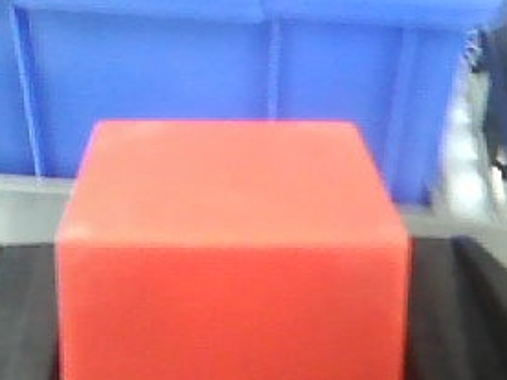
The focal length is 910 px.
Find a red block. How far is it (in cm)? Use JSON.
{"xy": [234, 252], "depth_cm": 8.5}
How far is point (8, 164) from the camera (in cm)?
55.9
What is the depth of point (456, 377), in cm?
8.6
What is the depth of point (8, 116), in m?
0.53
